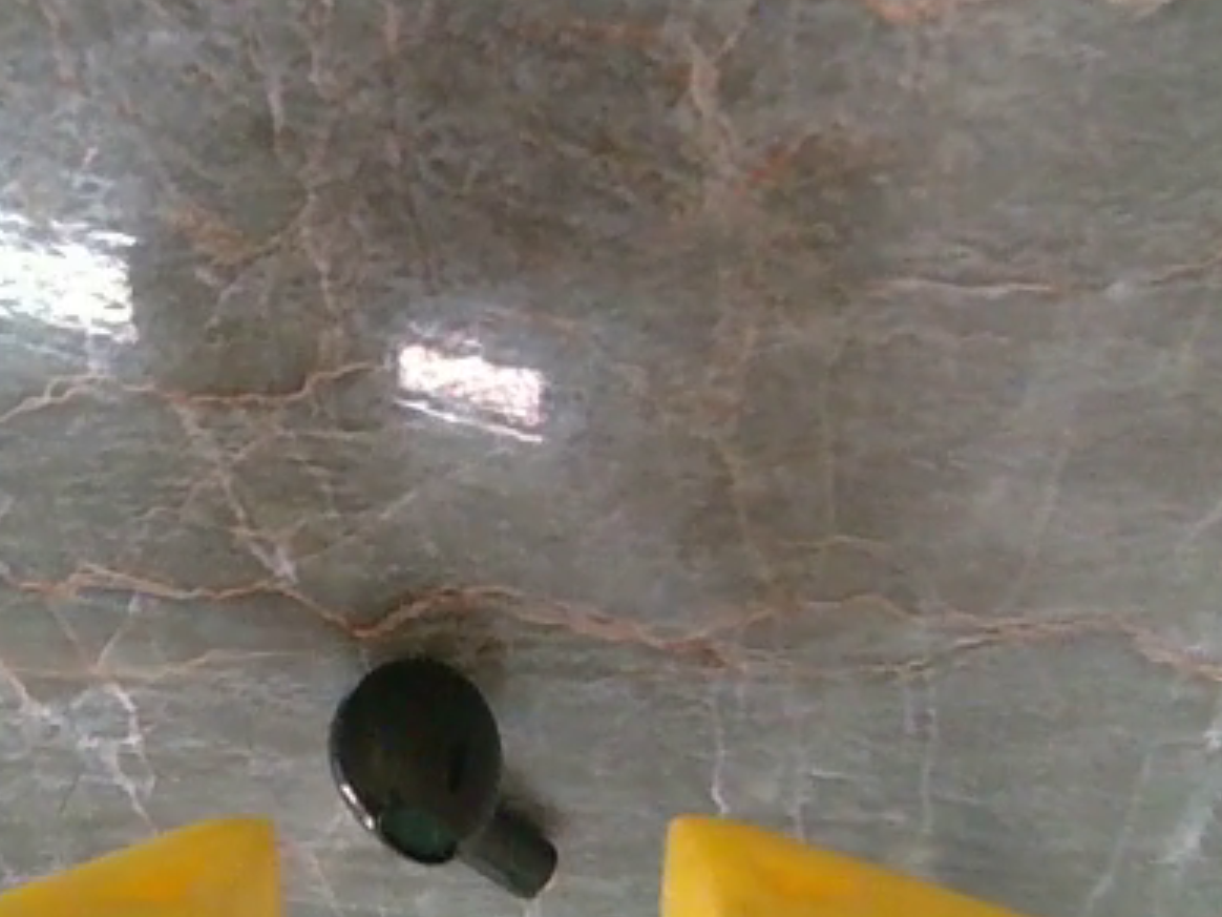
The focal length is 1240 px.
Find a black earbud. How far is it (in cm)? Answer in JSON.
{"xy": [426, 761], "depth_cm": 9.8}
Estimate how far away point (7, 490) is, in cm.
9.7
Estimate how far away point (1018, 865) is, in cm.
11.9
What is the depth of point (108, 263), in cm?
8.5
